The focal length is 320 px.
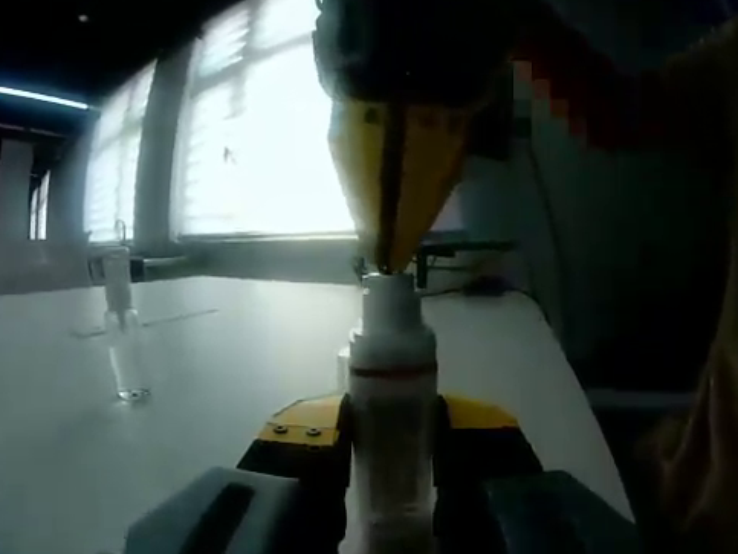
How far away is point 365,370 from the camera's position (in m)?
0.094

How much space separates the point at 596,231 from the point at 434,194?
3.834ft

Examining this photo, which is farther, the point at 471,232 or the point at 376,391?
the point at 471,232

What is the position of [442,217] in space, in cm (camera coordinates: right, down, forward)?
(26.7, -21.6, 115.0)

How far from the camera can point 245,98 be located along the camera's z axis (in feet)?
5.425

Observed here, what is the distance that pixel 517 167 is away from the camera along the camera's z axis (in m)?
1.030

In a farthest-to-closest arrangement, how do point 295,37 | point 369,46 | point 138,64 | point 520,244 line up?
1. point 138,64
2. point 295,37
3. point 520,244
4. point 369,46

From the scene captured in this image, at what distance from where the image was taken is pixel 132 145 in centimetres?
226.0

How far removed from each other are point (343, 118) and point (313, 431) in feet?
0.322

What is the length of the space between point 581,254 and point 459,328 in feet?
2.792

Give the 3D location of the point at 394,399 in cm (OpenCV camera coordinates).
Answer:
(0.8, 3.7, 9.4)

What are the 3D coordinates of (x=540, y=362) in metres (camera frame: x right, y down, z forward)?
(0.169, 0.088, 0.284)

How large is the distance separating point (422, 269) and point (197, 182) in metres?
1.606

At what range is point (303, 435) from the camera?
0.084m

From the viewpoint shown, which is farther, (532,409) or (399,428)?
(532,409)

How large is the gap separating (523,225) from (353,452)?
113.7 cm

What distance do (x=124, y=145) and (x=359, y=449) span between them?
11.646ft

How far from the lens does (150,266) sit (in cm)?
138.4

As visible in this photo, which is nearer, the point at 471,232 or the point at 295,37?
the point at 471,232

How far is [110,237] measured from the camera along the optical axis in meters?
2.454

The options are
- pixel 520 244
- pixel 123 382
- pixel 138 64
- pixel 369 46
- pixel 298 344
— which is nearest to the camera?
pixel 369 46

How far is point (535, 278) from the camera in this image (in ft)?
3.547

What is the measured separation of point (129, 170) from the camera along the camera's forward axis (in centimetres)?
227.5
